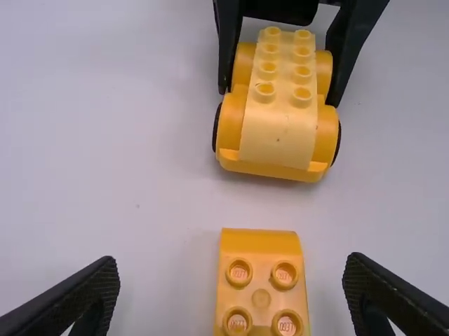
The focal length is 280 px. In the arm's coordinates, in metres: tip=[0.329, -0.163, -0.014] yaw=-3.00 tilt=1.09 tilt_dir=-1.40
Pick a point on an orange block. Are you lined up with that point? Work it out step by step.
Orange block: at (262, 299)
Spot straight below the gripper: (232, 271)
Offset right in the picture ≈ 0.010 m
Offset up in the picture ≈ -0.009 m
Picture right, in the arm's axes = (cos(yaw), sin(yaw)) = (cos(-3.00), sin(-3.00)) = (-0.990, -0.141)
Picture up, in the arm's axes = (-sin(yaw), cos(yaw)) = (0.141, -0.990)
Move = offset right * picture right + offset up * picture up = 0.010 * (-0.990, -0.141) + (-0.009) * (0.141, -0.990) = (-0.011, 0.007) m
Goal = tip + move = (0.329, -0.163) + (-0.011, 0.007) = (0.318, -0.156) m
Distance to move = sqrt((-0.011)^2 + 0.007^2) = 0.013 m
Lined up (within 0.02 m)? 0.013 < 0.02, so yes
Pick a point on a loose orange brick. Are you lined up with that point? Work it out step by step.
Loose orange brick: at (262, 280)
Spot straight below the gripper: (232, 271)
Offset right in the picture ≈ 0.011 m
Offset up in the picture ≈ -0.004 m
Picture right, in the arm's axes = (cos(yaw), sin(yaw)) = (cos(-3.00), sin(-3.00)) = (-0.990, -0.141)
Picture up, in the arm's axes = (-sin(yaw), cos(yaw)) = (0.141, -0.990)
Move = offset right * picture right + offset up * picture up = 0.011 * (-0.990, -0.141) + (-0.004) * (0.141, -0.990) = (-0.011, 0.002) m
Goal = tip + move = (0.329, -0.163) + (-0.011, 0.002) = (0.318, -0.161) m
Distance to move = sqrt((-0.011)^2 + 0.002^2) = 0.011 m
Lined up (within 0.02 m)? 0.011 < 0.02, so yes
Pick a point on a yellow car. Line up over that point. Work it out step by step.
Yellow car: at (278, 133)
Spot straight below the gripper: (232, 271)
Offset right in the picture ≈ 0.021 m
Offset up in the picture ≈ 0.057 m
Picture right, in the arm's axes = (cos(yaw), sin(yaw)) = (cos(-3.00), sin(-3.00)) = (-0.990, -0.141)
Picture up, in the arm's axes = (-sin(yaw), cos(yaw)) = (0.141, -0.990)
Move = offset right * picture right + offset up * picture up = 0.021 * (-0.990, -0.141) + 0.057 * (0.141, -0.990) = (-0.013, -0.059) m
Goal = tip + move = (0.329, -0.163) + (-0.013, -0.059) = (0.316, -0.222) m
Distance to move = sqrt((-0.013)^2 + (-0.059)^2) = 0.060 m
Lined up to begin with (within 0.02 m)? 0.060 >= 0.02, so no
